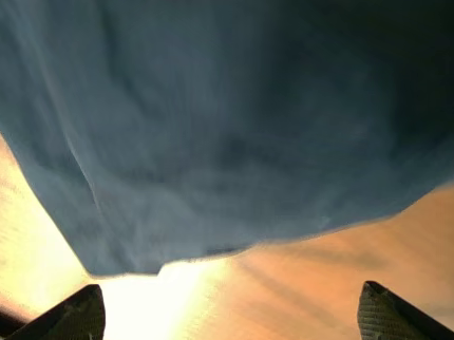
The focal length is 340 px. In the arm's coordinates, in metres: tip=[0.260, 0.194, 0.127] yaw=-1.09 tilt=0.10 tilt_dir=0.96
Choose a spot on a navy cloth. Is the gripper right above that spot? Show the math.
Navy cloth: at (222, 124)
Where the gripper would land: (240, 170)
Offset right in the picture ≈ -0.011 m
Offset up in the picture ≈ 0.031 m
Picture right, in the arm's axes = (cos(yaw), sin(yaw)) = (cos(-1.09), sin(-1.09)) = (0.462, -0.887)
Picture up, in the arm's axes = (-sin(yaw), cos(yaw)) = (0.887, 0.462)
Move = offset right × picture right + offset up × picture up = -0.011 × (0.462, -0.887) + 0.031 × (0.887, 0.462) = (0.022, 0.024) m
Target = tip + move = (0.260, 0.194) + (0.022, 0.024) = (0.282, 0.218) m
Length of the move = √(0.022² + 0.024²) = 0.033 m
Lined up (within 0.02 m)? 0.033 ≥ 0.02, so no
